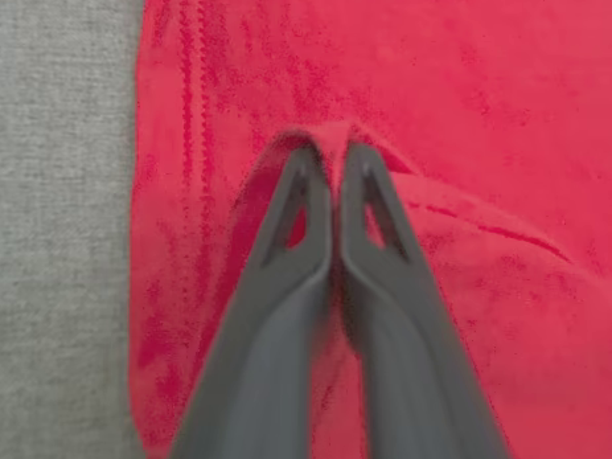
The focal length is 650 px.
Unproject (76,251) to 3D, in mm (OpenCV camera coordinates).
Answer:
(-50, 4, 147)

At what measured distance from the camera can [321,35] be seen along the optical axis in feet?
0.580

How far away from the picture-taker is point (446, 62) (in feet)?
0.635

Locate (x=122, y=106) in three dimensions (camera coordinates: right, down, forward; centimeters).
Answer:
(-4.5, -3.0, 16.0)

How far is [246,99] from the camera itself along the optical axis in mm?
164

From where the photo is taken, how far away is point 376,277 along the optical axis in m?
0.078

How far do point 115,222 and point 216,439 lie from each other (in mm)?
97

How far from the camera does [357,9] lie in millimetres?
186

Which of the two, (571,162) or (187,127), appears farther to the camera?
(571,162)

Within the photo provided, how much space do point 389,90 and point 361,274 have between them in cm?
11.5

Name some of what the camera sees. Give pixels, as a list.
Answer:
- fabric [327, 138]

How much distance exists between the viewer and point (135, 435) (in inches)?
5.59

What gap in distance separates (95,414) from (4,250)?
0.039m

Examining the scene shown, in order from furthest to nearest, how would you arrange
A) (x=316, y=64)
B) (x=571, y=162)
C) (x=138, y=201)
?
(x=571, y=162)
(x=316, y=64)
(x=138, y=201)

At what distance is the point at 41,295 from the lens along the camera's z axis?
0.470 feet

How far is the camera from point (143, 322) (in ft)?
0.474

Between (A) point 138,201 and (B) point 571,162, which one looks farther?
(B) point 571,162
